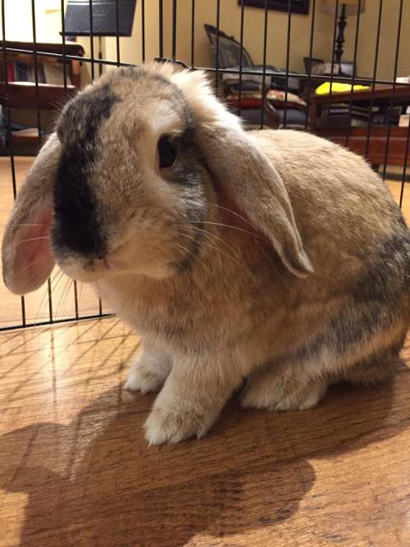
The yellow object on table appears at a camera distance of 3.93 metres.
